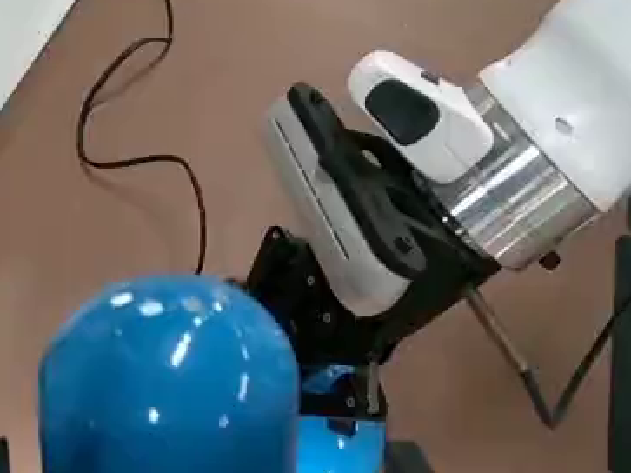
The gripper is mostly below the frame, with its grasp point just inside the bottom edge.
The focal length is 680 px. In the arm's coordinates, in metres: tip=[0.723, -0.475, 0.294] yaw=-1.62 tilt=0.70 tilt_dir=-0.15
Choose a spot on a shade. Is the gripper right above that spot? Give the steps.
Shade: at (167, 444)
Going straight down, the gripper lands at: (200, 454)
Error right in the picture ≈ -0.007 m
Error up in the picture ≈ -0.008 m
Picture right, in the arm's axes = (cos(yaw), sin(yaw)) = (cos(-1.62), sin(-1.62)) = (-0.049, -0.999)
Picture up, in the arm's axes = (-sin(yaw), cos(yaw)) = (0.999, -0.049)
Move = error right × picture right + error up × picture up = -0.007 × (-0.049, -0.999) + (-0.008) × (0.999, -0.049) = (-0.008, 0.007) m
Goal = tip + move = (0.723, -0.475) + (-0.008, 0.007) = (0.715, -0.468) m
Length of the move = √((-0.008)² + 0.007²) = 0.011 m
Lined up (within 0.02 m)? 0.011 < 0.02, so yes
